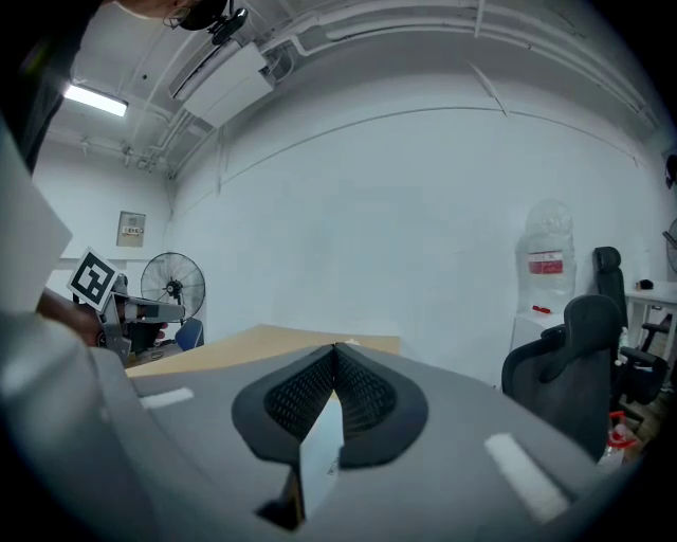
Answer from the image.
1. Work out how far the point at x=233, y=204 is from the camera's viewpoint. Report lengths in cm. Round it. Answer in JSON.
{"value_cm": 130}
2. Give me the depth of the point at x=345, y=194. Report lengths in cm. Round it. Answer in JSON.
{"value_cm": 95}
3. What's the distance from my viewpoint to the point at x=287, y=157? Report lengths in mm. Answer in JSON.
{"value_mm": 1131}
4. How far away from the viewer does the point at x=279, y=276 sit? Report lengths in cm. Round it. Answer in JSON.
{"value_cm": 108}
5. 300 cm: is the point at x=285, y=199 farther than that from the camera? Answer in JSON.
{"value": false}
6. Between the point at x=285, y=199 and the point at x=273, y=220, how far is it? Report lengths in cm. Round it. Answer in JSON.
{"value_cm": 18}
